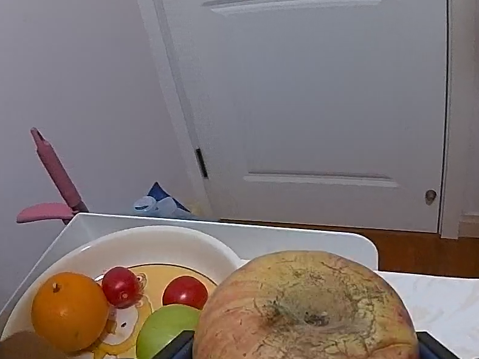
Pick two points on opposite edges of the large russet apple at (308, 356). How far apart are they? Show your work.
Real size ≈ 5.8 cm
Opposite edges: (192, 356), (418, 356)
Apparent size = 418 - 192 = 226 px
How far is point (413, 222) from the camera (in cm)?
141.2
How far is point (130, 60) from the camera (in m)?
1.108
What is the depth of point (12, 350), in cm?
21.3
